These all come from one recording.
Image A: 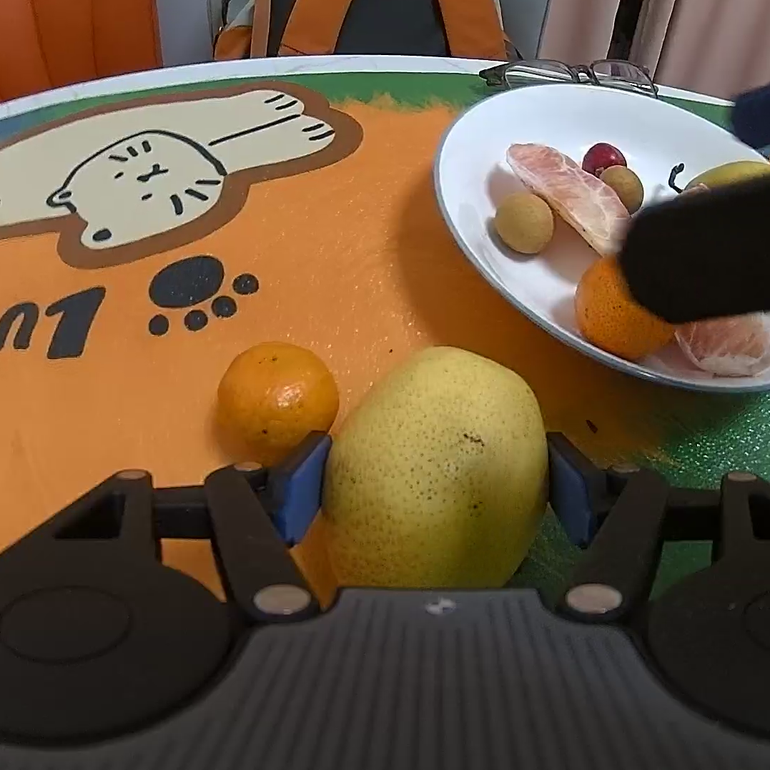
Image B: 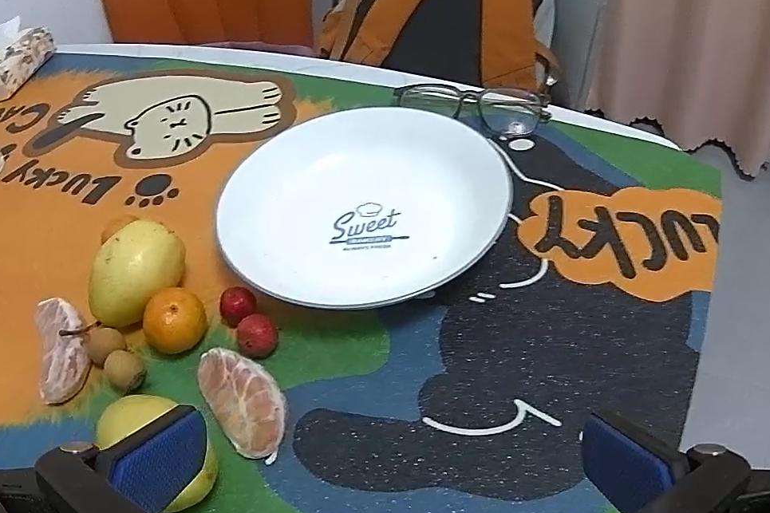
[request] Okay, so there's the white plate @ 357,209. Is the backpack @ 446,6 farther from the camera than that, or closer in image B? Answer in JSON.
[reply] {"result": "farther"}
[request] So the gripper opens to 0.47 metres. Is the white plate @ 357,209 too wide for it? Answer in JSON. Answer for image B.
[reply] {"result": false}
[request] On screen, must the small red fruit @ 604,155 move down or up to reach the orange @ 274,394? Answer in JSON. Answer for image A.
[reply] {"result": "down"}
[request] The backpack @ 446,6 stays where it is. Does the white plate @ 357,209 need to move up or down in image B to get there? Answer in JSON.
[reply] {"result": "up"}
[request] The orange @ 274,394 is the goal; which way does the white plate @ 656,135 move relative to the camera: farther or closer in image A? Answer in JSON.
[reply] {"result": "closer"}
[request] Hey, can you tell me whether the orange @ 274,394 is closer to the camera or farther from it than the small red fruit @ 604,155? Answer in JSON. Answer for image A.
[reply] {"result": "closer"}
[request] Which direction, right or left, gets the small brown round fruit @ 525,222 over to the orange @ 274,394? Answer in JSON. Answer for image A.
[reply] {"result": "left"}
